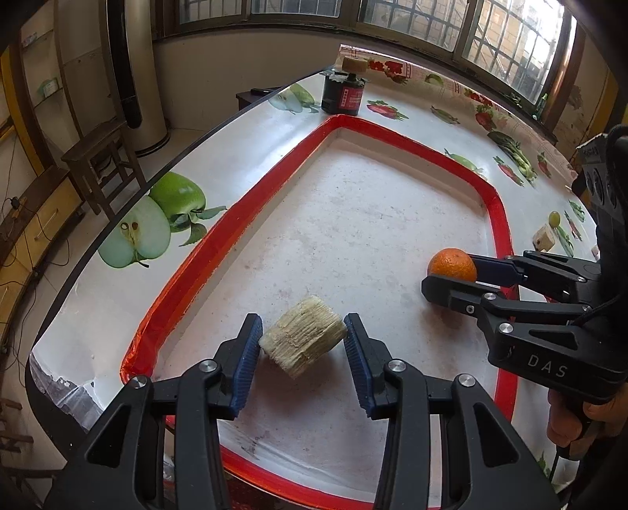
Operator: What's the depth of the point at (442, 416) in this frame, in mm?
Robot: 63 millimetres
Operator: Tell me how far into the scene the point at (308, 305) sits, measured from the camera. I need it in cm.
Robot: 11.3 centimetres
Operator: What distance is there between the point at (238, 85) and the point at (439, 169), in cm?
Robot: 157.1 centimetres
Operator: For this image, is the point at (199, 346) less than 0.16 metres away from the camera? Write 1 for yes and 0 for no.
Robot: 1
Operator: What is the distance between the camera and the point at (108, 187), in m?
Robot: 1.196 metres
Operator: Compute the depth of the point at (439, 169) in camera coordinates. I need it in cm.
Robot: 22.7 centimetres
